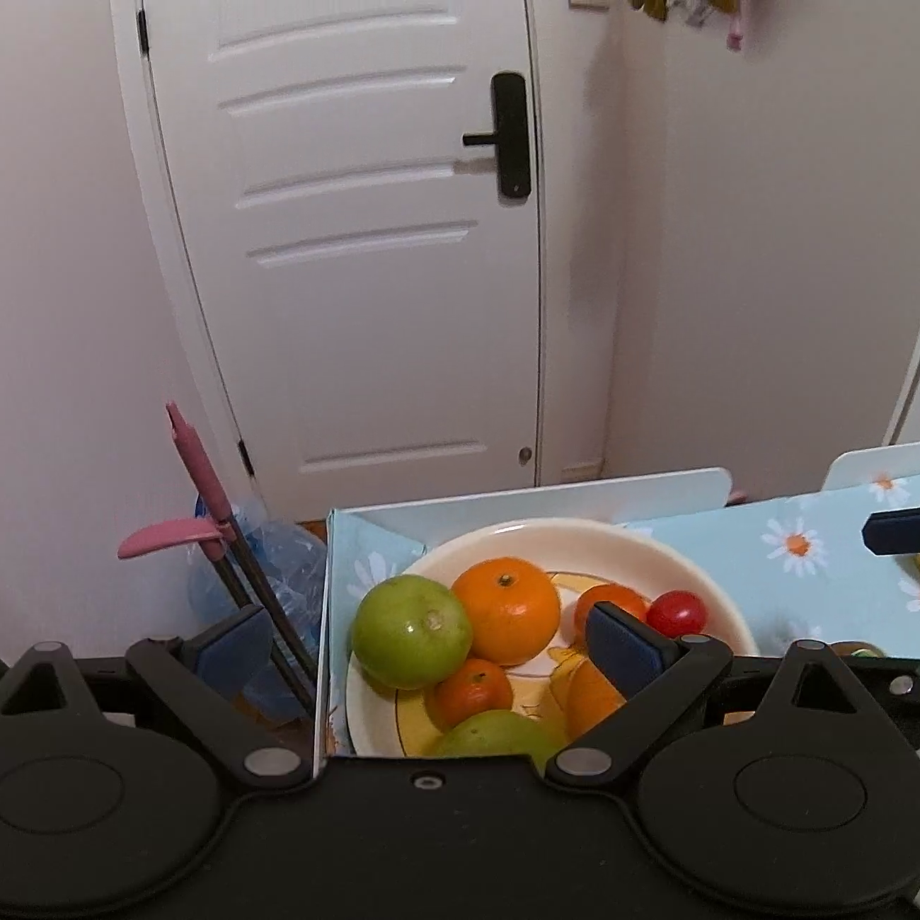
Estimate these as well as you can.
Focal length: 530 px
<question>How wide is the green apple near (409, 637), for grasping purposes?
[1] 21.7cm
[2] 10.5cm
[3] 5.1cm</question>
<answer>3</answer>
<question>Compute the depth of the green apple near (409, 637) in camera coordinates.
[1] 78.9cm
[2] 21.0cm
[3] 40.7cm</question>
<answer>2</answer>
